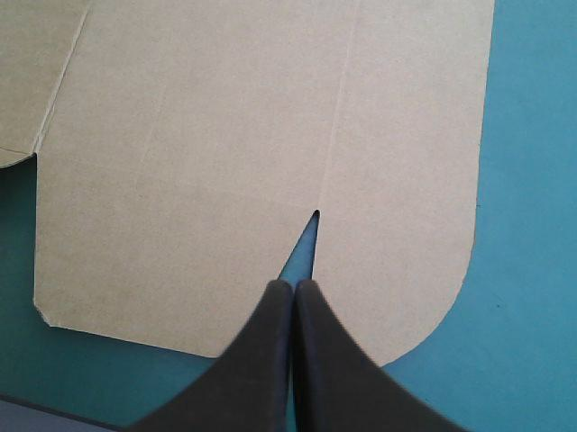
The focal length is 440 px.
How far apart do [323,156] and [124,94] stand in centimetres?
14.1

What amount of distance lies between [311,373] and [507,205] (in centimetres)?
26.4

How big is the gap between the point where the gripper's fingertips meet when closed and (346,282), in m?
0.162

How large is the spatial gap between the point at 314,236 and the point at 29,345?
0.180m

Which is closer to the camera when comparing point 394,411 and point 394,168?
point 394,411

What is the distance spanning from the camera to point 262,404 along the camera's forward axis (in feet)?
0.215

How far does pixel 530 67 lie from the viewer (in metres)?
0.325

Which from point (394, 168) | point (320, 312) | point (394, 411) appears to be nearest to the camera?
point (394, 411)

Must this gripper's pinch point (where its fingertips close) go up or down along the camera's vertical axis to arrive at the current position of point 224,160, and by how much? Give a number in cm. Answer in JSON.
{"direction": "up", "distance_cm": 5.5}

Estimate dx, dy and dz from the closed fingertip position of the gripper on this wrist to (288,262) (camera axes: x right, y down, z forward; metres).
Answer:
(0.000, 0.010, 0.159)

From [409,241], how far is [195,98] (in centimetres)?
17.3

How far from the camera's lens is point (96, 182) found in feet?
0.942

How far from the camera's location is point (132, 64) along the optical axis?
0.310m

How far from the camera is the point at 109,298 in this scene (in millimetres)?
269

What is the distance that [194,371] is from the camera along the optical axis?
26.2 cm

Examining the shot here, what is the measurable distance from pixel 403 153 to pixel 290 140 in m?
0.077

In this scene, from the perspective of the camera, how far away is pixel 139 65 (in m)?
0.310

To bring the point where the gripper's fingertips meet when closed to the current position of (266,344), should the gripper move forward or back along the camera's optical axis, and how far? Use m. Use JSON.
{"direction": "back", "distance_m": 0.037}

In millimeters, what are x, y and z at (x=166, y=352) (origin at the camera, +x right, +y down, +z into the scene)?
(-71, 93, 264)

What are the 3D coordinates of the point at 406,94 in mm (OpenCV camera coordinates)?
(84, -71, 315)

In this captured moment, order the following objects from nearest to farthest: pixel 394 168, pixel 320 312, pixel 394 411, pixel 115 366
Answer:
pixel 394 411 → pixel 320 312 → pixel 115 366 → pixel 394 168

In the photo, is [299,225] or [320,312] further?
[299,225]

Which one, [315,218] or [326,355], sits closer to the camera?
[326,355]

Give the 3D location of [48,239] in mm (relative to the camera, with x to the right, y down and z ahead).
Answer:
(-147, 27, 276)

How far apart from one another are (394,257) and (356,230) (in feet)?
0.096

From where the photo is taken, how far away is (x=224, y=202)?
11.33 inches

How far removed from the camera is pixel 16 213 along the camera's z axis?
0.281 metres
